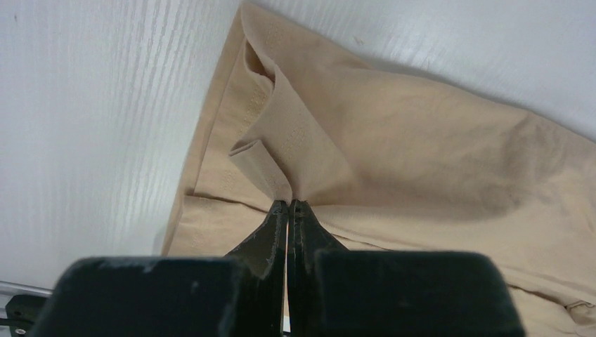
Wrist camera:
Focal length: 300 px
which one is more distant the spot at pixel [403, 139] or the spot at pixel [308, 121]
the spot at pixel [403, 139]

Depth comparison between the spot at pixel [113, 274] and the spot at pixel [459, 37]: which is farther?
the spot at pixel [459, 37]

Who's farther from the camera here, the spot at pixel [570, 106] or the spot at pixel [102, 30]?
the spot at pixel [570, 106]

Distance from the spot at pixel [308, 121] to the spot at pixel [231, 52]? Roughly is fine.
57 mm

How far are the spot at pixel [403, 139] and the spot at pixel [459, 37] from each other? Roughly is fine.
64 mm

